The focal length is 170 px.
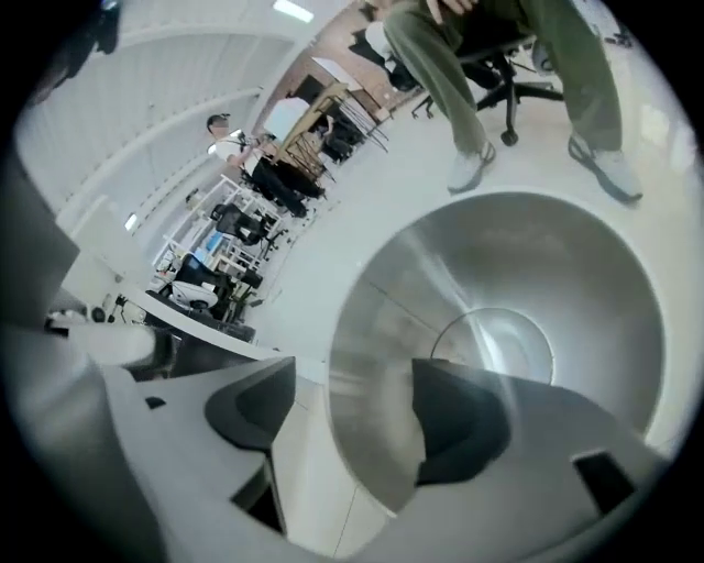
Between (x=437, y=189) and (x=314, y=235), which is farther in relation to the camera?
(x=314, y=235)

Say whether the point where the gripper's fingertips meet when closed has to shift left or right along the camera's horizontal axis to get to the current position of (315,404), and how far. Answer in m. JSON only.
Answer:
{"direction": "left", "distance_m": 0.126}

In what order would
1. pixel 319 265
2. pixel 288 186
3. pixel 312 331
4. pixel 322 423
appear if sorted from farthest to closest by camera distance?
pixel 288 186, pixel 319 265, pixel 312 331, pixel 322 423

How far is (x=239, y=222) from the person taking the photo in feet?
7.271

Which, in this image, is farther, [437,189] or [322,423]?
[437,189]

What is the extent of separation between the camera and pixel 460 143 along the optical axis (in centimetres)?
39.6

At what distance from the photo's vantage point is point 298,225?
2.288 meters

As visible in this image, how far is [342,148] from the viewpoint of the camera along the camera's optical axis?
2511 millimetres

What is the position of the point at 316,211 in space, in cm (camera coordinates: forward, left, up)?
(193.1, 43.9, 81.9)

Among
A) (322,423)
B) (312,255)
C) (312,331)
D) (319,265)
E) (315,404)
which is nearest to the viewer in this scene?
(322,423)

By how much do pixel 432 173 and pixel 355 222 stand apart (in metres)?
0.505

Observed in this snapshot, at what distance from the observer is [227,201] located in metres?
3.210

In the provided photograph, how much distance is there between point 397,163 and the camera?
1007 millimetres

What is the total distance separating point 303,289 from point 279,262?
3.732 ft

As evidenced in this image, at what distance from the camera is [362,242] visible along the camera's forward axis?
81.3cm

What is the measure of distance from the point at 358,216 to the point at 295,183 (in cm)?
123.6

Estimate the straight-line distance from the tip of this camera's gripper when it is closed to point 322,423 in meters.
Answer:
0.560

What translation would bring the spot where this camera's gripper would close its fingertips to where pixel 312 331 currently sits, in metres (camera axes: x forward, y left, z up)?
(0.645, 0.177, -0.197)

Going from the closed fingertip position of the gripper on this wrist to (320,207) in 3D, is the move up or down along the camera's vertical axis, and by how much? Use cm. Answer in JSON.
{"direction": "up", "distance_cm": 90.4}

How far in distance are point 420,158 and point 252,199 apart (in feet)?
13.778

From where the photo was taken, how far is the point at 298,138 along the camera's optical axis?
4.446ft

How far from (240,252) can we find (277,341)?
283.7cm

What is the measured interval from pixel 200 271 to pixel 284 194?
143.1cm

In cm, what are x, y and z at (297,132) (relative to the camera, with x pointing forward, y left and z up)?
(121.2, 50.8, 136.1)

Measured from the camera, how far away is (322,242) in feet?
4.044

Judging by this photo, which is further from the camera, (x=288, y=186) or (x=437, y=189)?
(x=288, y=186)

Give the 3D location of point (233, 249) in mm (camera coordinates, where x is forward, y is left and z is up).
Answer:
(2950, 2412, 601)
